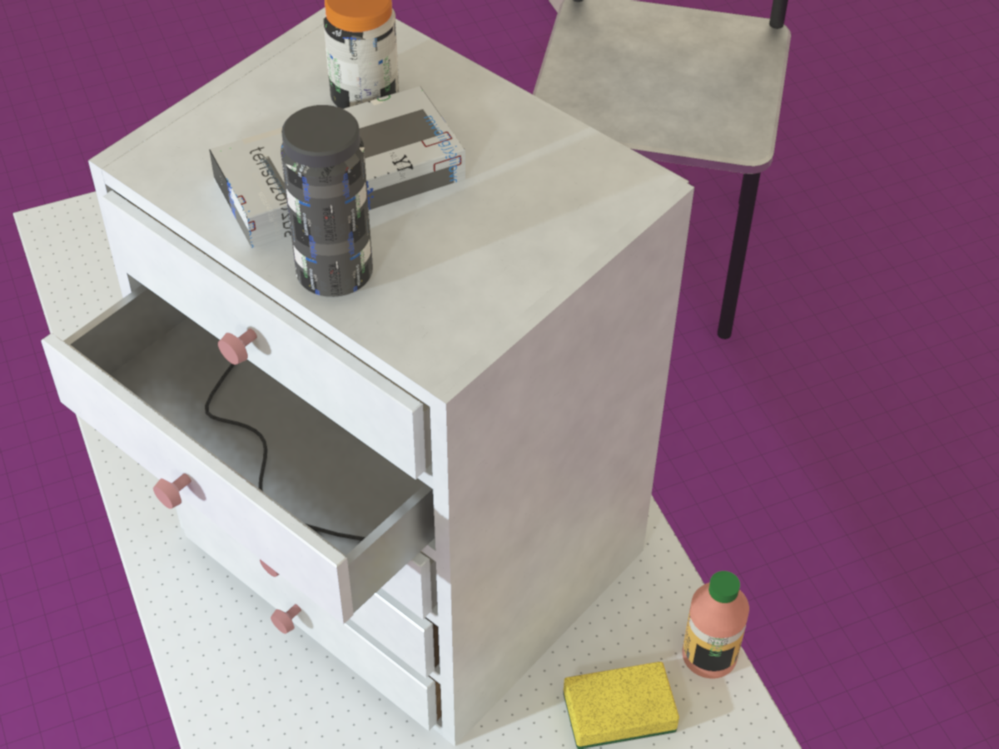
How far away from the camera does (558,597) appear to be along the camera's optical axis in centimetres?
160.8

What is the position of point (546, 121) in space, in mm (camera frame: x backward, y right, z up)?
(-1391, 42, 224)

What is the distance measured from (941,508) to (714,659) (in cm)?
131.5

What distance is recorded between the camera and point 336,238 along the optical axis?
1194 millimetres

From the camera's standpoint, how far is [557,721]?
161.5 cm

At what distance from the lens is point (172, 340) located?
1498 mm

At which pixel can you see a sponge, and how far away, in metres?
(620, 705), 1.595 metres

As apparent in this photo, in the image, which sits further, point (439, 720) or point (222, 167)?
point (439, 720)

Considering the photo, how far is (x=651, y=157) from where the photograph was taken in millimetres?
2746

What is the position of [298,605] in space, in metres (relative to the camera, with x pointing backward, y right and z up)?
(-1.625, -0.208, -0.239)

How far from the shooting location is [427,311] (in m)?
1.241

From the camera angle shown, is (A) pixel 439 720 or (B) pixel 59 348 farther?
(A) pixel 439 720

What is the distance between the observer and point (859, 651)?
8.575 ft

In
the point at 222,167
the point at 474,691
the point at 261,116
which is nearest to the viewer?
the point at 222,167

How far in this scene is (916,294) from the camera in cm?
314.6

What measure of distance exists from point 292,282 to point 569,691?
1.892ft

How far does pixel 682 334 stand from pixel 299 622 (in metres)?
1.563

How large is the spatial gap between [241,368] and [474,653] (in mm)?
351
